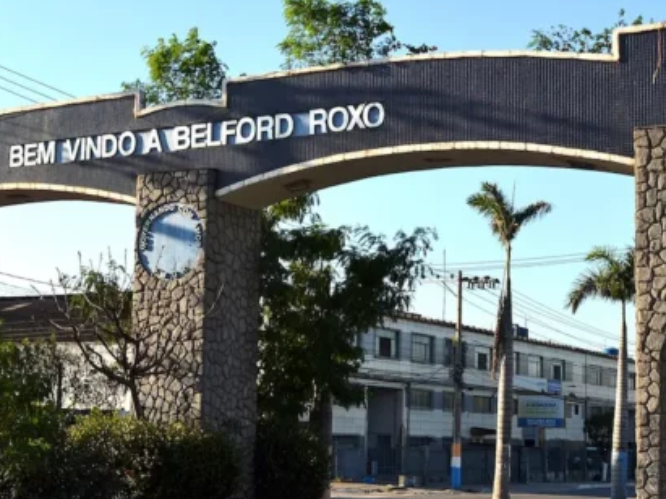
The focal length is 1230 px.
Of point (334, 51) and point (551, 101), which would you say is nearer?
point (551, 101)

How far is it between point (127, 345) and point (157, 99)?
25.9 ft

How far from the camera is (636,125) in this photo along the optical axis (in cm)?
1863

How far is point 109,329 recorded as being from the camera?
22573 mm

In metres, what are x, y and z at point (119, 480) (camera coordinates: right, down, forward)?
(-3.49, 3.76, 19.79)

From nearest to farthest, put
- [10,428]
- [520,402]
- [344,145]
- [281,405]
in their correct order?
[10,428]
[344,145]
[281,405]
[520,402]

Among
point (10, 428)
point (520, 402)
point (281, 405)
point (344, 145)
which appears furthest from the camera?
point (520, 402)

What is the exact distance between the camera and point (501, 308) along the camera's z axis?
35.3 meters

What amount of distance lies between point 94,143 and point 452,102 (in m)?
7.45

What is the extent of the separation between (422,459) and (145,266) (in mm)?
48432

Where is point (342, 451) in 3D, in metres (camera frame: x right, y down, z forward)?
(0.52, 10.83, 65.52)

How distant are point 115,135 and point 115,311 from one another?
343cm

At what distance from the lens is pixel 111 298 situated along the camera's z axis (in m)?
23.9

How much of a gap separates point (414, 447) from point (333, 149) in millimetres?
49150

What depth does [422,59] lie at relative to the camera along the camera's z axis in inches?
827

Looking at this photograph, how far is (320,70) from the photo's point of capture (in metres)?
22.0

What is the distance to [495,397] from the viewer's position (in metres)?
78.5

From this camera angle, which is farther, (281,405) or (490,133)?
(281,405)

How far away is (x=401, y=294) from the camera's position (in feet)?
89.6

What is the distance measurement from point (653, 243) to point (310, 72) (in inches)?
289

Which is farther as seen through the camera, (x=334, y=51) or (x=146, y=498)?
(x=334, y=51)

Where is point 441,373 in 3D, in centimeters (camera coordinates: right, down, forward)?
(637, 728, 7202)

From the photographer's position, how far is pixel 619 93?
18.9 metres
